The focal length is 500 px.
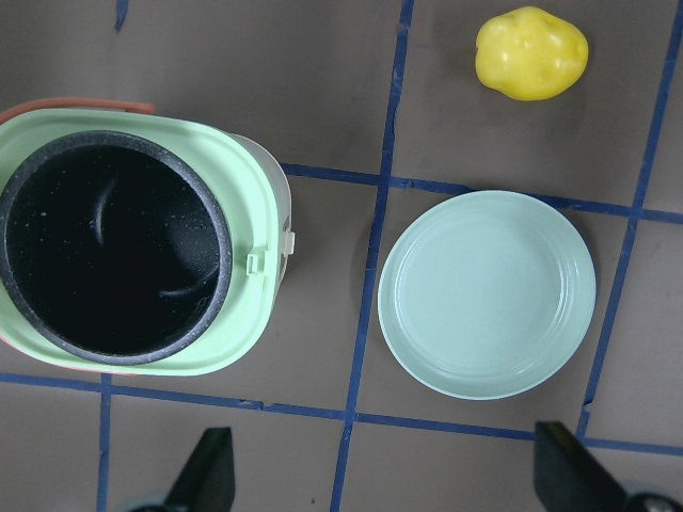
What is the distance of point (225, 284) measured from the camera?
0.285 metres

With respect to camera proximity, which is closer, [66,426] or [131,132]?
[131,132]

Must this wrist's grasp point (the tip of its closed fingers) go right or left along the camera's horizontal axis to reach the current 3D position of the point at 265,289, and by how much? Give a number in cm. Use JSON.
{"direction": "left", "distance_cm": 5.8}

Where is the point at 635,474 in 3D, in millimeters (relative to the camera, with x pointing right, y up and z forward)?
(309, -231, 522)

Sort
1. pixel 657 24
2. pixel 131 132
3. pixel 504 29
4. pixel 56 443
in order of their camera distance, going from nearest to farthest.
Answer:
pixel 131 132 < pixel 504 29 < pixel 657 24 < pixel 56 443

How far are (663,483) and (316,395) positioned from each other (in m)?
0.383

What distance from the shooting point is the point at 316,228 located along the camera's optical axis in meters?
0.469

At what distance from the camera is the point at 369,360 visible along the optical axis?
49.6 cm

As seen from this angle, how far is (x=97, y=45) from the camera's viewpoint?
435mm

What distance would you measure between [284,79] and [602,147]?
295 mm

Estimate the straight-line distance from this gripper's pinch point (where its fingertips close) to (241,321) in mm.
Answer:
156

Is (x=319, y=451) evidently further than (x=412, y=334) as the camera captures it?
Yes

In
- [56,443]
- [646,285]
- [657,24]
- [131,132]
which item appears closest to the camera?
[131,132]

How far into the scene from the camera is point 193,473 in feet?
0.394

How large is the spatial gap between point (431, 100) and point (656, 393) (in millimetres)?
373

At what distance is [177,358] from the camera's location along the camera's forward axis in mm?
306

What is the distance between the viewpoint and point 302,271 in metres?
0.477

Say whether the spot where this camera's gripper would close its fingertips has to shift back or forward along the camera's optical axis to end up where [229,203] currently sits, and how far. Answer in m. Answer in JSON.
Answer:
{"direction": "forward", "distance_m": 0.115}

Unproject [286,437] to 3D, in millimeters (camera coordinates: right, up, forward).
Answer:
(-59, -188, 513)

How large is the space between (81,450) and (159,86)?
14.84 inches

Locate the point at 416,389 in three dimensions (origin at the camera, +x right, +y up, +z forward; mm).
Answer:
(74, -136, 502)

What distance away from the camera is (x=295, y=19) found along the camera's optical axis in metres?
0.431

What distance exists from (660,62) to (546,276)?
0.214m

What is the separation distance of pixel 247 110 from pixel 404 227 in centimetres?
18.0

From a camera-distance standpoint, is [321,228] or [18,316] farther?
[321,228]

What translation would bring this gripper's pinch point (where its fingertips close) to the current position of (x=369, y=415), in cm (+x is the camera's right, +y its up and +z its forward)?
(1.5, -10.6, 34.8)

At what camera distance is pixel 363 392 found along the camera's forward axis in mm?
503
